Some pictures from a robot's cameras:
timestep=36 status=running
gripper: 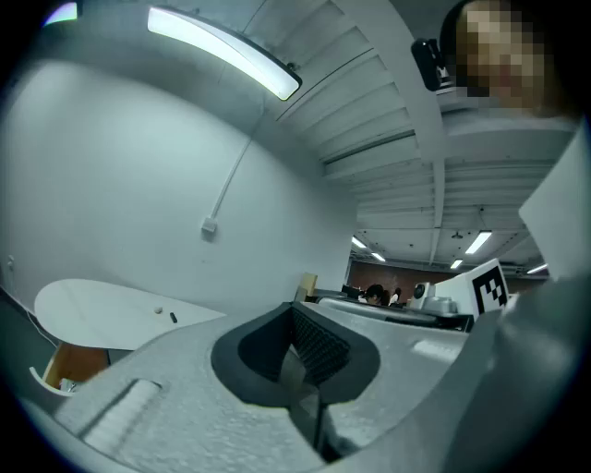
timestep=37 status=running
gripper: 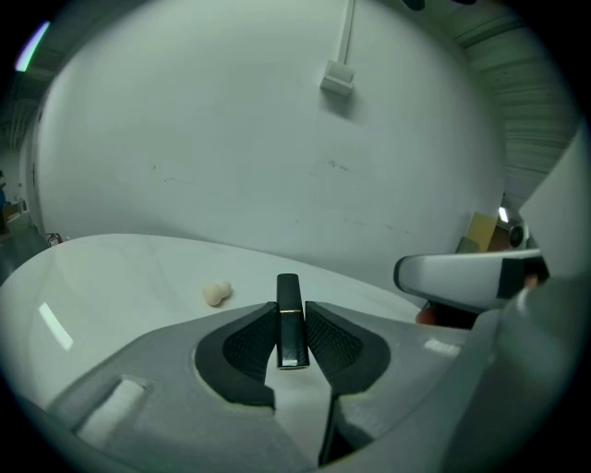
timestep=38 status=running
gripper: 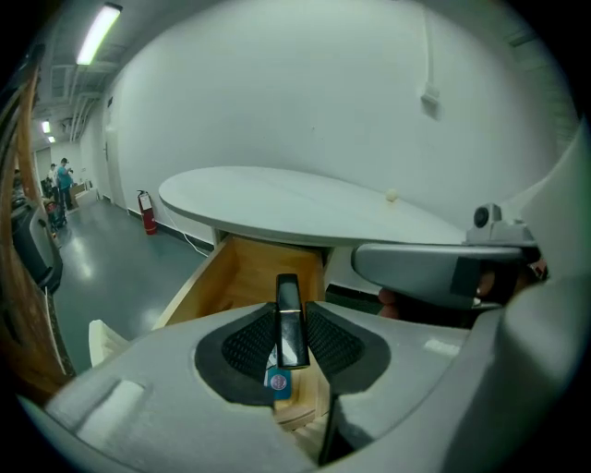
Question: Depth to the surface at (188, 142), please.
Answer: Looks like 0.71 metres.

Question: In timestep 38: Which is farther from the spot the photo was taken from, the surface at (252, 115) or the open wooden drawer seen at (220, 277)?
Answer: The surface at (252, 115) is further away.

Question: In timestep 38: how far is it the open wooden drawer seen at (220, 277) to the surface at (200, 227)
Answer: My estimate is 0.97 metres.

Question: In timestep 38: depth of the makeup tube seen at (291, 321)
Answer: Somewhere near 0.10 metres.

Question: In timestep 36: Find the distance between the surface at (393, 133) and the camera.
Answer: Roughly 1.00 metres from the viewpoint.

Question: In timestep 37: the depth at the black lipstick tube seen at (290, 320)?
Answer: Close to 0.10 metres.

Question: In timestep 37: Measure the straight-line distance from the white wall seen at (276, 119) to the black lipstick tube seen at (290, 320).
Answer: Looks like 0.45 metres.

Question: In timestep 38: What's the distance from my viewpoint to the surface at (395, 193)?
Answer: It's roughly 0.41 metres from the lens.

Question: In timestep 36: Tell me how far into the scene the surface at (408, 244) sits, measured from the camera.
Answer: About 3.31 metres.

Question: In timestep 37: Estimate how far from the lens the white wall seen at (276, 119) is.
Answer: 0.32 metres, roughly.

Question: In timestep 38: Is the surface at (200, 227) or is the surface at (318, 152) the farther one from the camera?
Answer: Farther: the surface at (200, 227)

